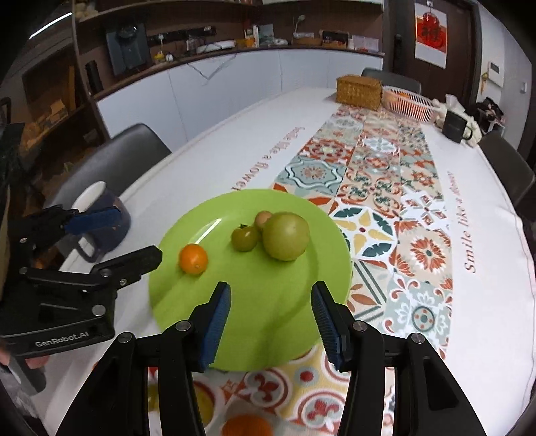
Along the camera's left-right direction, which way would the dark blue mug have to move to get closer to the large green fruit seen at <285, 232>: left or right?

right

If the large green fruit seen at <285, 232> tows the orange seen at <192, 256> behind it, which way is the pair heading in the image, right or left?

right

If something were placed exactly halfway between the orange seen at <192, 256> and the dark blue mug, would it appear to the right of the orange seen at <192, 256>?

no

